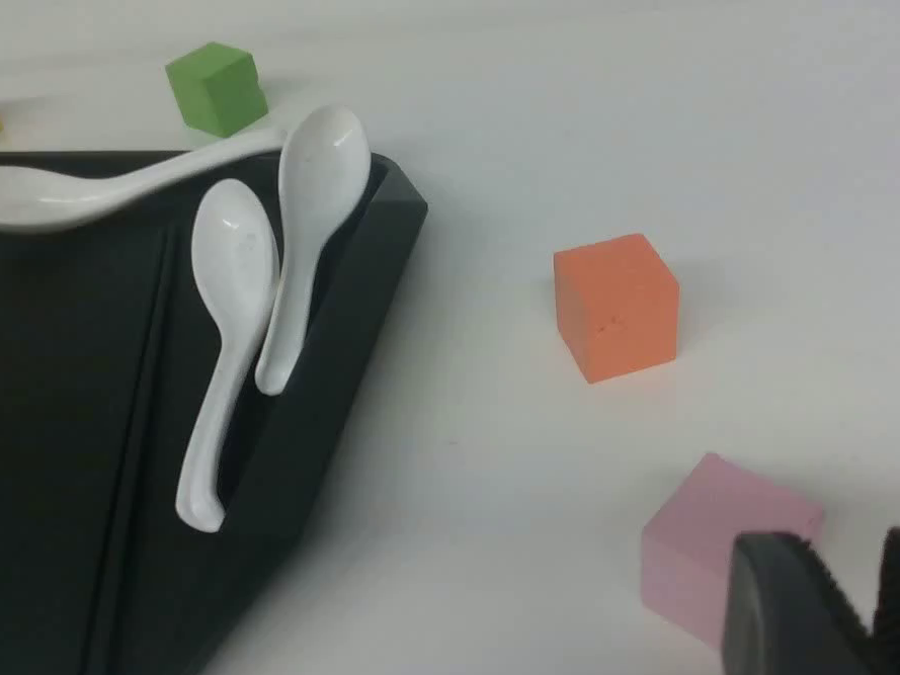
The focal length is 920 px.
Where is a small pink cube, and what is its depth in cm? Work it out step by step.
Location: (712, 535)
Edges: (662, 616), (774, 481)
Apparent size = √((774 - 662)² + (616 - 481)²) = 175 px
True size ≈ 5.0 cm
Distance from the camera = focal length · true size / apparent size = 920 · 5.0 / 175 = 26.3 cm
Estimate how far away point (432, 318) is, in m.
0.378
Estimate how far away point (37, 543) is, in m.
0.313
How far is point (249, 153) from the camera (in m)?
0.457
